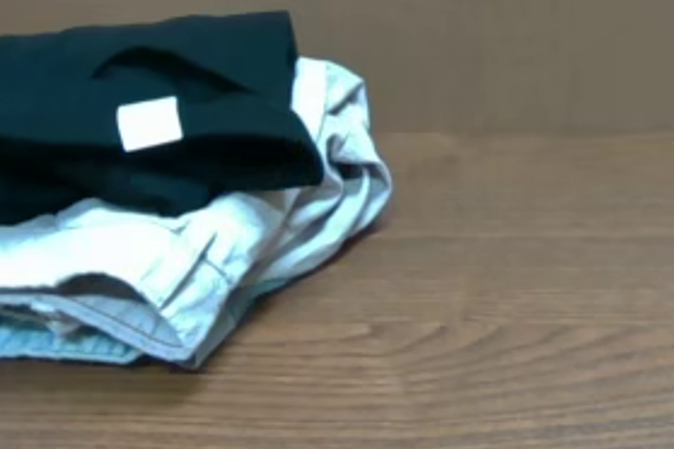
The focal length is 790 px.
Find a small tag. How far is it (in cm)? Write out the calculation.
Location: (146, 119)
Endpoints: (118, 130), (178, 118)
Span in pixels = √((178 − 118)² + (130 − 118)²) = 61 px
Real span ≈ 2.7 cm
Depth = focal length × real span ÷ span in pixels = 790 × 2.7 ÷ 61 = 35.0 cm
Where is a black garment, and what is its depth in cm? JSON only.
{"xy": [1, 131], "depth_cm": 33.4}
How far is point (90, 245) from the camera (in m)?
0.34
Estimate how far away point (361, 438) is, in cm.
33.7
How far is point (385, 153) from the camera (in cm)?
59.2
